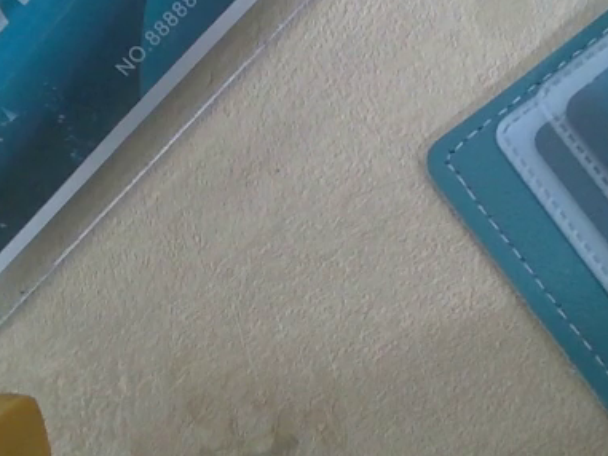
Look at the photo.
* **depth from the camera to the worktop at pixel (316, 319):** 111 millimeters.
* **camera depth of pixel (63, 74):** 103 millimeters.
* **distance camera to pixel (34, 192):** 114 millimeters.
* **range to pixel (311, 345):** 111 millimeters.
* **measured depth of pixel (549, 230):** 98 millimeters.
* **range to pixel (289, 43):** 115 millimeters.
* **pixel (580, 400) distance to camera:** 99 millimeters.
